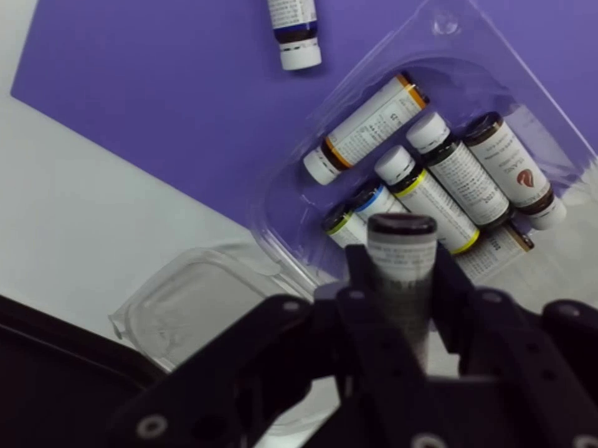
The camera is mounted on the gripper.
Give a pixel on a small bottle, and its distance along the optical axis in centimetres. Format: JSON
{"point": [402, 239], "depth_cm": 15.0}

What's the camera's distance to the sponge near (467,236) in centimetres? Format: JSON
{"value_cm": null}

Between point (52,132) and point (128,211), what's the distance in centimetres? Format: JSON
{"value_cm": 6.7}

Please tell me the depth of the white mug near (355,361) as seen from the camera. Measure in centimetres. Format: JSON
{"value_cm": null}

